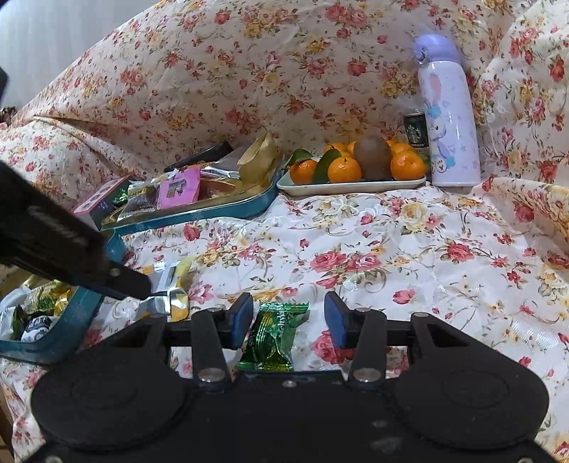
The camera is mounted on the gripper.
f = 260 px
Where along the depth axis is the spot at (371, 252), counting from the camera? 206 mm.
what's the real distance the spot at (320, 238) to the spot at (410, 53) 289 mm.
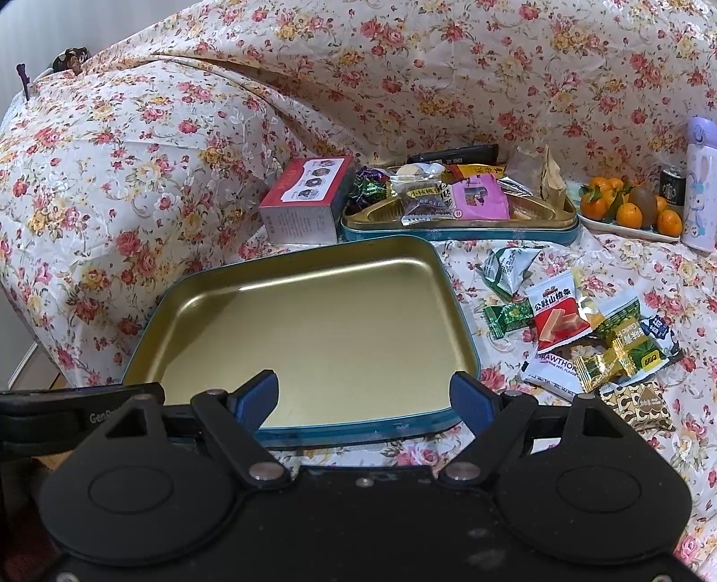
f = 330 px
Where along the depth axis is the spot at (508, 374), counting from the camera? 246 mm.
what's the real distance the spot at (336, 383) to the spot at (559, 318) 193 mm.
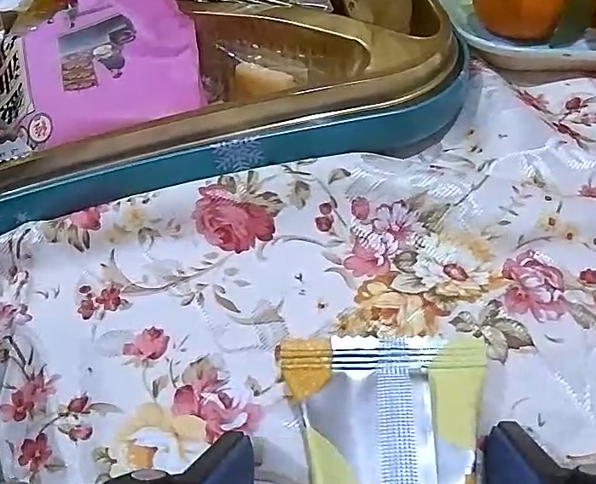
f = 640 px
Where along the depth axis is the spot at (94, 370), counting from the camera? 188 mm.
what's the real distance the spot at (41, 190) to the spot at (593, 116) 209 mm.
